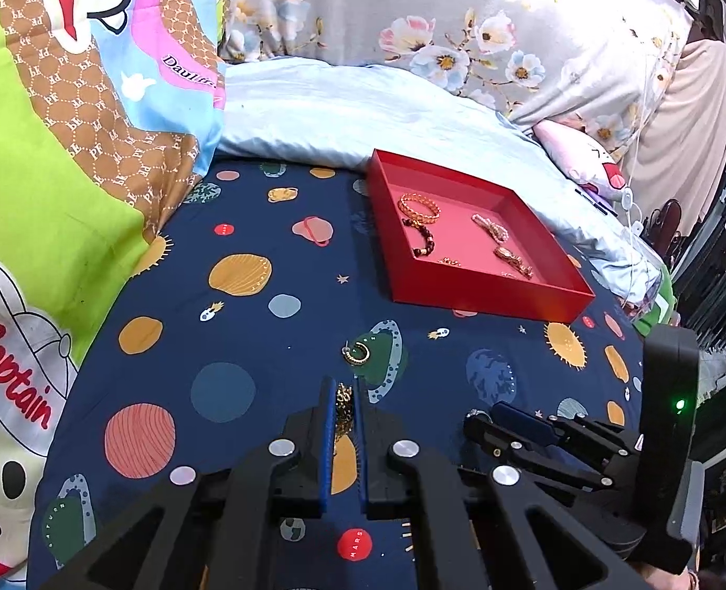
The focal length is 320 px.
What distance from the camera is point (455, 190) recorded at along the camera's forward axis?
45.4 cm

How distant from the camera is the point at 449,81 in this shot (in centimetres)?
99.7

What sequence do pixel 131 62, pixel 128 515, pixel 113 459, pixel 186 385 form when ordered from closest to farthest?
pixel 128 515 → pixel 113 459 → pixel 186 385 → pixel 131 62

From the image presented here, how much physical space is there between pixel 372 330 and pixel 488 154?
0.610 metres

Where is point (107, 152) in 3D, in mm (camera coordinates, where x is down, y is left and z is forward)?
(-135, 233, 207)

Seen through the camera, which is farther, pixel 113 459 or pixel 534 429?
pixel 534 429

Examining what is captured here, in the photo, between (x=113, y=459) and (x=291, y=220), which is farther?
(x=291, y=220)

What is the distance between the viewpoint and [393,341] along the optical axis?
24.2cm

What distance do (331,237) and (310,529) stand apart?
0.842ft

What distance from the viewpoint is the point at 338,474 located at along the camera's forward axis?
0.532 ft

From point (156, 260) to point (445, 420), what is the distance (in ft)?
0.864

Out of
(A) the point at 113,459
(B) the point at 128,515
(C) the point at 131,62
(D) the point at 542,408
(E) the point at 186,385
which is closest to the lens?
(B) the point at 128,515

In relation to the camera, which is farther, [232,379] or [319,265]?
[319,265]

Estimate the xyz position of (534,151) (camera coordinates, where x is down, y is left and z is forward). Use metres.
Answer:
(-0.526, -0.638, 0.984)

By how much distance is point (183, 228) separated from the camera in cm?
27.5

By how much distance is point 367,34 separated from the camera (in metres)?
0.850

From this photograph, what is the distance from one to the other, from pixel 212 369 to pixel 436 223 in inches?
12.41

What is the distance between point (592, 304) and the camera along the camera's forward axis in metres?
0.390

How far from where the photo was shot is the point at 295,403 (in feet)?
0.613

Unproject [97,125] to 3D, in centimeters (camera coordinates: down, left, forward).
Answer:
(-16.0, 24.1, 19.0)

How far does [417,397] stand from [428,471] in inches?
6.07

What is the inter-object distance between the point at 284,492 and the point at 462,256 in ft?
1.105

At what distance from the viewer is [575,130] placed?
37.91 inches
